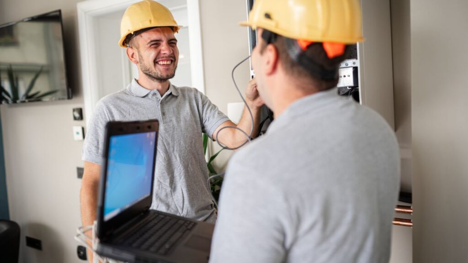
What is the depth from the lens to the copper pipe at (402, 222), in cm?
146.1
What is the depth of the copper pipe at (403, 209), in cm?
147.1
